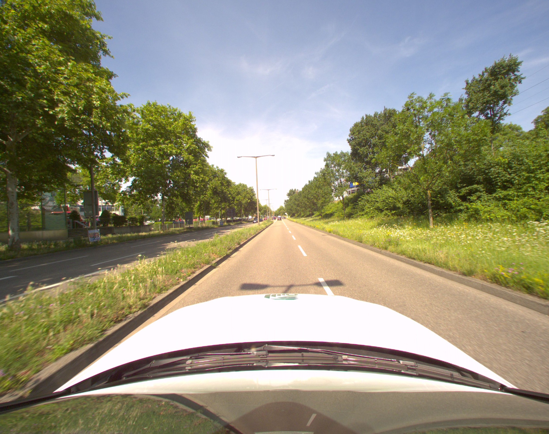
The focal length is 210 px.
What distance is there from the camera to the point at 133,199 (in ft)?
79.4

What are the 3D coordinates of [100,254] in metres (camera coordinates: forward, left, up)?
(10.63, 9.20, -1.97)

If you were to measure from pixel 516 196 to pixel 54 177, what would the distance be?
87.4ft

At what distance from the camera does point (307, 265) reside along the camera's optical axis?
6401mm

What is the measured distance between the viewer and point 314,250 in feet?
30.3

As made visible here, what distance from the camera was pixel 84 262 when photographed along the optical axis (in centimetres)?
839

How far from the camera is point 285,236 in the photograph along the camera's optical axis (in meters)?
16.0

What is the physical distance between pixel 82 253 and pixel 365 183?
29082mm

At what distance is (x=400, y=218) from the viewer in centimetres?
1740

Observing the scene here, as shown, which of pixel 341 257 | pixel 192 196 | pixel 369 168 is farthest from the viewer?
pixel 192 196

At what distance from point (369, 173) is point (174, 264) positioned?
2817 centimetres

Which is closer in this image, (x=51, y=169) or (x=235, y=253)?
(x=235, y=253)

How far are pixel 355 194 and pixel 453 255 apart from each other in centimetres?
3824

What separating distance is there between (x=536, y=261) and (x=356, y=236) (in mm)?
7894

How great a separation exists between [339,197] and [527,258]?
75.2 ft

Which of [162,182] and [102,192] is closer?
[162,182]

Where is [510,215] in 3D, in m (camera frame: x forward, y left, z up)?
(9.23, -10.42, 0.01)

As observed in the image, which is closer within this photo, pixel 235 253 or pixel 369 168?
pixel 235 253

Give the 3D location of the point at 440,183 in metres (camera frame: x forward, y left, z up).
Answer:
(14.27, -11.29, 2.22)

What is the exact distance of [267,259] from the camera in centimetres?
736

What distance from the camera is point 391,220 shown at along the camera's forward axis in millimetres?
17401

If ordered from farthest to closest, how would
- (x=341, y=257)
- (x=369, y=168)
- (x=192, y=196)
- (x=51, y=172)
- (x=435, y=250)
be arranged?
(x=192, y=196) → (x=369, y=168) → (x=51, y=172) → (x=341, y=257) → (x=435, y=250)

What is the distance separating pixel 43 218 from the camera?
2084 centimetres
